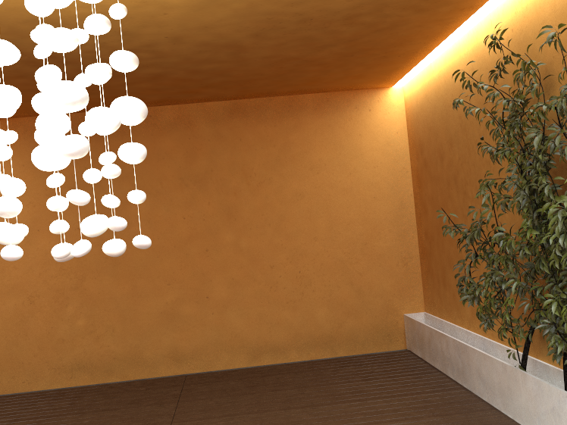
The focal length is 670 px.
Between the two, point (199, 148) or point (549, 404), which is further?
point (199, 148)

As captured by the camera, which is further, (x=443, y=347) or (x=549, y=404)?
(x=443, y=347)

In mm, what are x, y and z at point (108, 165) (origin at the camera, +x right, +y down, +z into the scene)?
(-695, -186, 2667)

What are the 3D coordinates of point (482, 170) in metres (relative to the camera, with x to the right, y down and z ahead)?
(1.65, -0.35, 5.57)

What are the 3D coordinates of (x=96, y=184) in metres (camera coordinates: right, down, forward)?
(-2.07, -0.31, 7.44)

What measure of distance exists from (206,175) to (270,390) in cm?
255

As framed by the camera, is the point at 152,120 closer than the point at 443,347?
No

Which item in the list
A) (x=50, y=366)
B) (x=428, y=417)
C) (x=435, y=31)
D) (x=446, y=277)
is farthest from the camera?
(x=50, y=366)

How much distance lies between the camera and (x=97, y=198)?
7.43m

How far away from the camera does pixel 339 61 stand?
6247 mm

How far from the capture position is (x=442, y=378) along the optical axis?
6107 mm

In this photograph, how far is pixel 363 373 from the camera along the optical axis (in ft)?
21.7

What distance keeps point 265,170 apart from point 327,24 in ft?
9.06

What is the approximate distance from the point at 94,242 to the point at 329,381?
3.01 m

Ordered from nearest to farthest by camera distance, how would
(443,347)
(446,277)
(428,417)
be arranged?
1. (428,417)
2. (443,347)
3. (446,277)

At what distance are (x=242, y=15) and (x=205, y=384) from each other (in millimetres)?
3808

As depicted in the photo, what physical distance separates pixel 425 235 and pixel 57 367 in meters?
4.29

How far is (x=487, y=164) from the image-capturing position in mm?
5462

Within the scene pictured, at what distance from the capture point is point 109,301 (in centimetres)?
741

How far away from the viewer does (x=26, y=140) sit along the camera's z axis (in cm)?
739

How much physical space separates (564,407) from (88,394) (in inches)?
186

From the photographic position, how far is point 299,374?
6823 mm

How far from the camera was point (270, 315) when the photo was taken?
297 inches
